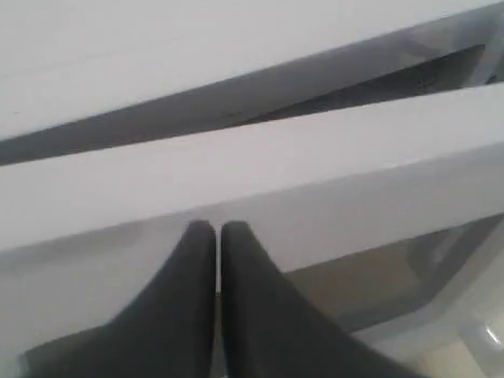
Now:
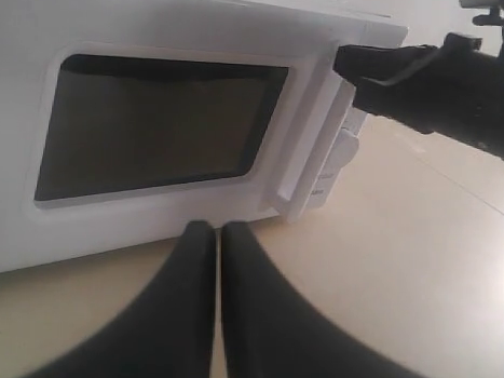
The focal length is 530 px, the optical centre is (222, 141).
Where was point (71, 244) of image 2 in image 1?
out of view
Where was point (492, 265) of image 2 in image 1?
out of view
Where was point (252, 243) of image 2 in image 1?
on the gripper
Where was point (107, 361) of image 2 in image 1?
on the gripper
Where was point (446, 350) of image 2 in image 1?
out of view
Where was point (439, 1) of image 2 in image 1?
out of view
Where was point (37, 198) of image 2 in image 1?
out of view
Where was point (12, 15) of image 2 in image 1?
out of view
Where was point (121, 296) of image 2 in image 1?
out of view
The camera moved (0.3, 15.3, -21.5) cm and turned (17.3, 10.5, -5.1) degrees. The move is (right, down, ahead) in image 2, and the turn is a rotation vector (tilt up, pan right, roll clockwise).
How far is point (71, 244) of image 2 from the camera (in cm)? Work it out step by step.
Same point in image 1: out of view, so can't triangulate
Estimated depth: about 43.6 cm
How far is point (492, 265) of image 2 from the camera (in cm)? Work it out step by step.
Same point in image 1: out of view, so can't triangulate
Estimated depth: about 70.1 cm
